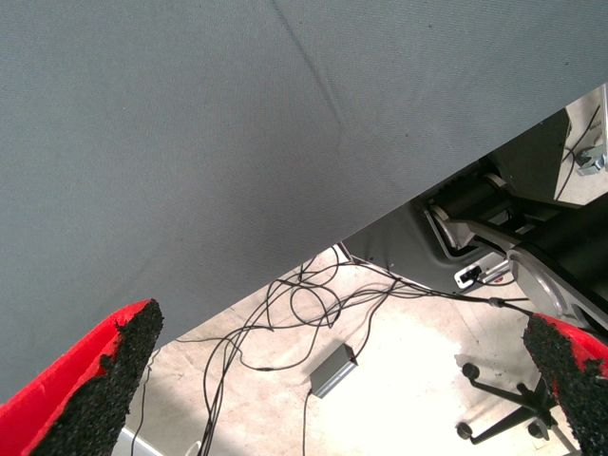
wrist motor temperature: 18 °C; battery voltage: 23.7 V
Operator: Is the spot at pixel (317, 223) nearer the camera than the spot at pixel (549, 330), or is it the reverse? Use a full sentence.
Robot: Of the spot at pixel (317, 223) and the spot at pixel (549, 330), the lower depth value goes to the spot at pixel (549, 330).
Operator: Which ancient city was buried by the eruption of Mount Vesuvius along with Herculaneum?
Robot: Pompeii
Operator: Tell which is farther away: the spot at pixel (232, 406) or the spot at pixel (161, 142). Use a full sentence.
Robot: Depth comparison of the spot at pixel (232, 406) and the spot at pixel (161, 142): the farther is the spot at pixel (232, 406).
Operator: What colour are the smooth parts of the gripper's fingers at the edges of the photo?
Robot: They are bright red.
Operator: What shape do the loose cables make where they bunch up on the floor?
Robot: They curl into rounded loops.
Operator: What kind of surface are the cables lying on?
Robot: A pale, speckled floor
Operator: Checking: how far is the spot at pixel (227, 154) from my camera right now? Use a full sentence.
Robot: The distance between the lens and the spot at pixel (227, 154) is 8.8in.
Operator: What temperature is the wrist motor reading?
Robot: The wrist motor is reading 18 °C.
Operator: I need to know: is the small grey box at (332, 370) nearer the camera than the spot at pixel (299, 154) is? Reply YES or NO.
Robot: NO.
